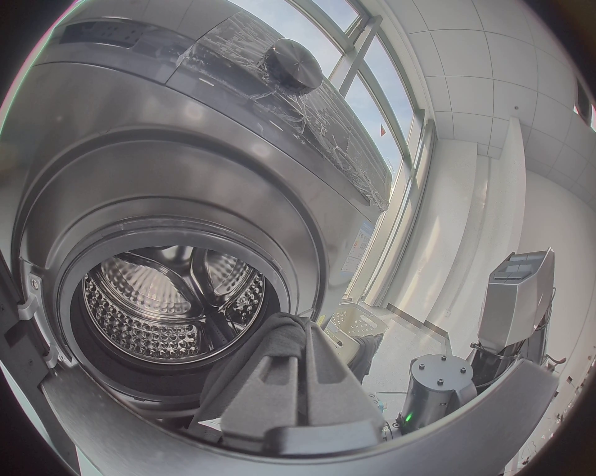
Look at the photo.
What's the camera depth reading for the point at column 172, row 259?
roughly 0.352m

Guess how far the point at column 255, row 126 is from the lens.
roughly 0.118m

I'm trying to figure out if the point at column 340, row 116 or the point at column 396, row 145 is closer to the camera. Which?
the point at column 340, row 116

